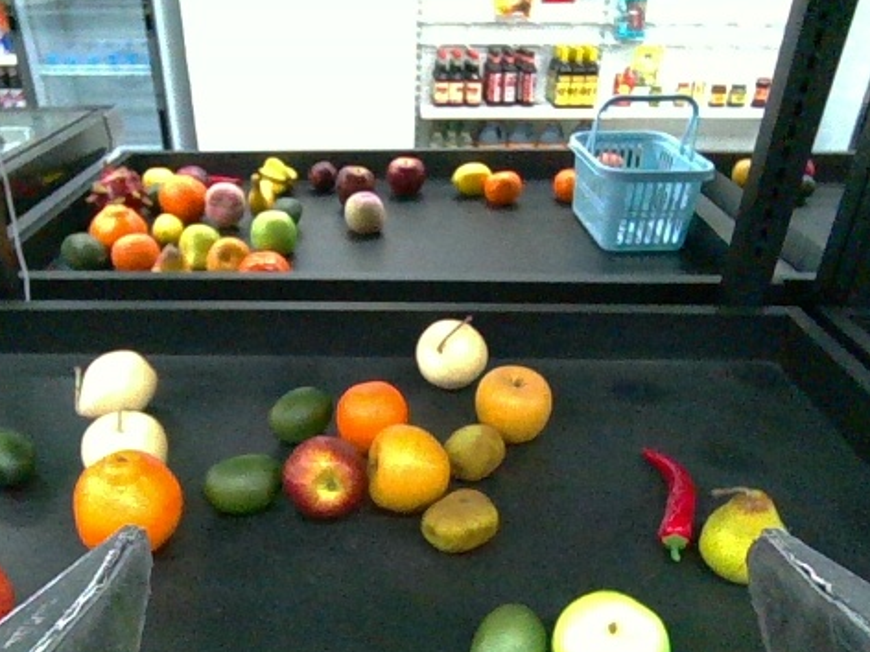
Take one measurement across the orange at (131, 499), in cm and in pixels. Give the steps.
Physical size ≈ 9.3 cm
Endpoints: (74, 498), (183, 501)
Apparent size = √((183 - 74)² + (501 - 498)²) = 109 px
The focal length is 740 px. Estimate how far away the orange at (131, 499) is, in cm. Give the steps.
Distance from the camera = focal length · physical size / apparent size = 740 · 9.3 / 109 = 63.1 cm
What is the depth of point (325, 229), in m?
1.460
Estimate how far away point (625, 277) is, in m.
1.067
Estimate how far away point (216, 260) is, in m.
1.203
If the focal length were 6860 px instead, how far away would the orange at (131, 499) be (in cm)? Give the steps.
Distance from the camera = focal length · physical size / apparent size = 6860 · 9.3 / 109 = 585.3 cm
